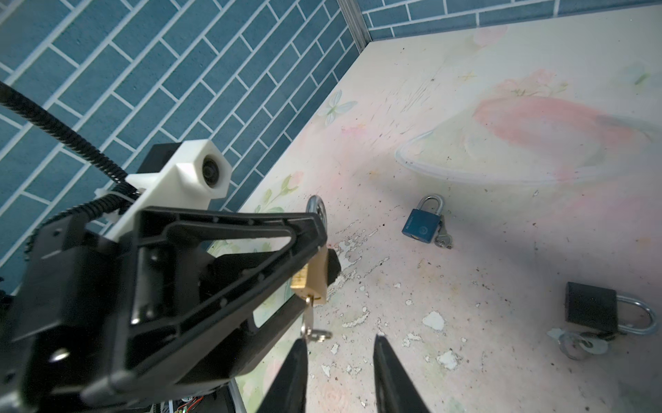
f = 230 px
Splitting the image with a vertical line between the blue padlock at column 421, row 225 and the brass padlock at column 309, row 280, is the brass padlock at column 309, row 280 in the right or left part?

Left

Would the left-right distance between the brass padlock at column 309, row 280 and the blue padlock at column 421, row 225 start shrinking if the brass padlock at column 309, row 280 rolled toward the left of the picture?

No

